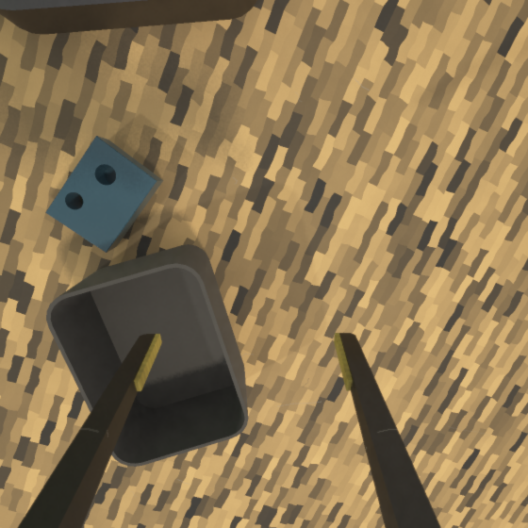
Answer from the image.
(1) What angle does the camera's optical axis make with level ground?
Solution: About 75 degrees
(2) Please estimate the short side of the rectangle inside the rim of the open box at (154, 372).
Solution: About 9.8 centimetres
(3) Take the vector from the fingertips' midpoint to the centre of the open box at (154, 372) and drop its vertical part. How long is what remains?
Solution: About 9.1 centimetres
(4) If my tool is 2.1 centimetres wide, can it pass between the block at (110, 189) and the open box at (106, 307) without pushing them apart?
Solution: No
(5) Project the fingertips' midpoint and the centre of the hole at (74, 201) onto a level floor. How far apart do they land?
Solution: About 12.4 centimetres
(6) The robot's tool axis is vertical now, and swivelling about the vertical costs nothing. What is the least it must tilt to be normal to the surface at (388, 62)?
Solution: About 0 degrees
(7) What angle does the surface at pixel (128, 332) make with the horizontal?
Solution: About 0 degrees
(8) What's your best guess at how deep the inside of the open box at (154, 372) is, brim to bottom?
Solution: About 6.2 centimetres
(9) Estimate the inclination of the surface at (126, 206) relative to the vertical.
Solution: About 90 degrees
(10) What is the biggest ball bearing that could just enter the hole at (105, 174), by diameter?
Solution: About 1.4 centimetres
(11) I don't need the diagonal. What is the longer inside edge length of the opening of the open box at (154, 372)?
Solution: About 13.5 centimetres
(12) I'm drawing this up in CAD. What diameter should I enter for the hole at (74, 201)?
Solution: About 1.2 centimetres
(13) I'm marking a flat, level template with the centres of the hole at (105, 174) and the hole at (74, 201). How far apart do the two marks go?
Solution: About 2.9 centimetres
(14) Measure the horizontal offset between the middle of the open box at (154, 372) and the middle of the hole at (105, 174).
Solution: About 13.6 centimetres
